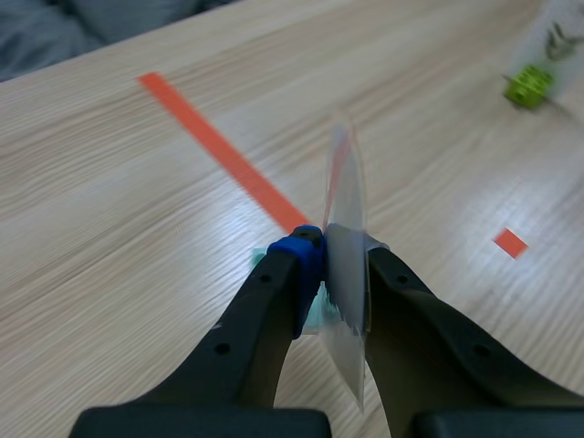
Query: How far does the camera sit from the card?
Result: 0.106m.
Query: What's the minimum gripper opening that fits around the small green holder?
Result: 0.034m.
Query: Camera distance of the small green holder?
Result: 0.335m.
Query: Roughly how far is the small green holder located at (529, 87) from the card located at (347, 274) in the actual scene?
Result: 0.340m.
